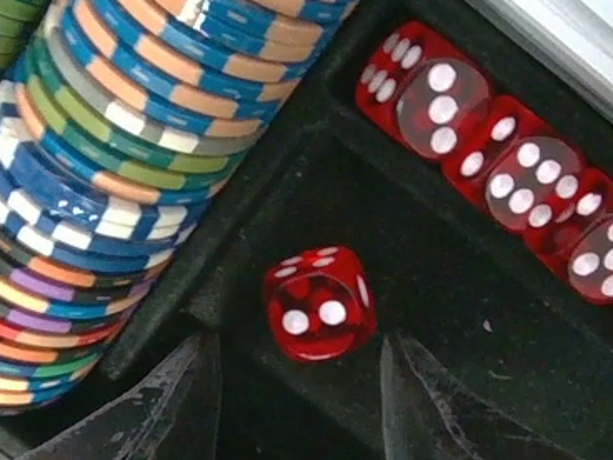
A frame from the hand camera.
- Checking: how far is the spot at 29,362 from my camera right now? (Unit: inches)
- The spot at 29,362 sits 4.9 inches from the camera.
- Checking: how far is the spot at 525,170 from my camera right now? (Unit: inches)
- The spot at 525,170 sits 4.7 inches from the camera.
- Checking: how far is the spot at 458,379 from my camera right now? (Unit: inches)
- The spot at 458,379 sits 5.9 inches from the camera.
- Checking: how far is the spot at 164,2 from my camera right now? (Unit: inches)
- The spot at 164,2 sits 4.1 inches from the camera.
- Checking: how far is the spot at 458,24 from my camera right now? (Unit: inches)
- The spot at 458,24 sits 4.7 inches from the camera.
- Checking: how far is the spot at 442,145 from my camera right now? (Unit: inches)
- The spot at 442,145 sits 4.8 inches from the camera.
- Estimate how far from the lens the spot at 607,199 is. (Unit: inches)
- Seen from the camera, the spot at 607,199 lies at a depth of 4.7 inches.
